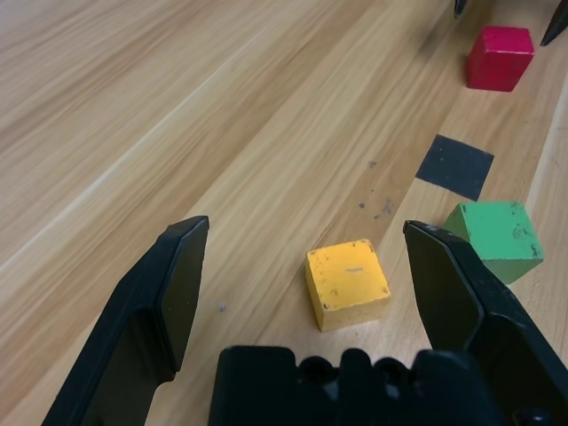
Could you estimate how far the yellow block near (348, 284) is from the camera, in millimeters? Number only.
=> 189
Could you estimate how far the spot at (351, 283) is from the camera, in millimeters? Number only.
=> 189
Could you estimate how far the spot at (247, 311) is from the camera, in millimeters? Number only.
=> 220
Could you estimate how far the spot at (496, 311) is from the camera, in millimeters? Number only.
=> 75
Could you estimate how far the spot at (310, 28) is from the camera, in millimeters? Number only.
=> 390
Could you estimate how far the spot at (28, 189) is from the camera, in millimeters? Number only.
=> 281
